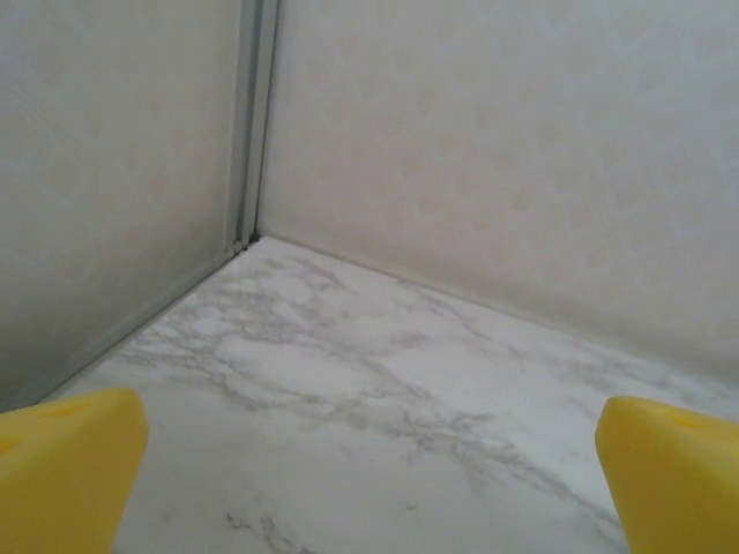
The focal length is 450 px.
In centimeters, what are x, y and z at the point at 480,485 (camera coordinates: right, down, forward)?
(7.7, 14.4, 30.8)

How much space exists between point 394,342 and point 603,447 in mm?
336

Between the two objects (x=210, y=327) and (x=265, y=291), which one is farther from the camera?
(x=265, y=291)

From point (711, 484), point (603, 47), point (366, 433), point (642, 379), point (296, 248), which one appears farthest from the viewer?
point (296, 248)

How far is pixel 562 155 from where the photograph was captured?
1.489ft

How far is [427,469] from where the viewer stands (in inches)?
12.24

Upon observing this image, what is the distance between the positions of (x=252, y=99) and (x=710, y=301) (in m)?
0.542

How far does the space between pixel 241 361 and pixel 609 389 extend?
13.48 inches

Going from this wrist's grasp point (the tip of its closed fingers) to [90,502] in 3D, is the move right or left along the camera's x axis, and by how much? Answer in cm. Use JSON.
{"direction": "left", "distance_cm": 5.0}

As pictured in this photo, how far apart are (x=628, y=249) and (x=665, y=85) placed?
0.161 meters

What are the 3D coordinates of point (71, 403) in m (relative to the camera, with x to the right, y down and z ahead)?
(-0.055, 0.024, 0.084)

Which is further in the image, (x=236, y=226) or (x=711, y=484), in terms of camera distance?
(x=236, y=226)

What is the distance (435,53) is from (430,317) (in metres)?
0.268

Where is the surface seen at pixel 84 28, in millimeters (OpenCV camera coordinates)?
(-188, -164, 298)

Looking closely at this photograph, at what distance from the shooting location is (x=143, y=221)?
0.415m

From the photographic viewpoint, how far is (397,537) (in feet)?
0.869

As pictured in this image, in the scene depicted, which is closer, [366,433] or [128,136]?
[366,433]

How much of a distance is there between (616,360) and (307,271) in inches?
13.62

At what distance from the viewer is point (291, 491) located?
27.6 cm

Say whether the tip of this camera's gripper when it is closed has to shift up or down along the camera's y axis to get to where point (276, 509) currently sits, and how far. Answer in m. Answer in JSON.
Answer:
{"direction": "down", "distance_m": 0.108}

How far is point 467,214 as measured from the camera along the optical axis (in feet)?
1.676

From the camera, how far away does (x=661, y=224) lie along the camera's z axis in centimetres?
45.4

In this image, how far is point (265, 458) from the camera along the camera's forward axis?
0.958 ft

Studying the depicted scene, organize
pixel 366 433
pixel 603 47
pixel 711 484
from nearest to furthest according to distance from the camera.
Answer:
pixel 711 484 → pixel 366 433 → pixel 603 47

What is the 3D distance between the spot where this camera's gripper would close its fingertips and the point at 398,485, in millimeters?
229

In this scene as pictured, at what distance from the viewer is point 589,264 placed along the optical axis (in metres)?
0.494

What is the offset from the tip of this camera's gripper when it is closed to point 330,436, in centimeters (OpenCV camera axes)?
(-2.7, 8.4, 22.2)
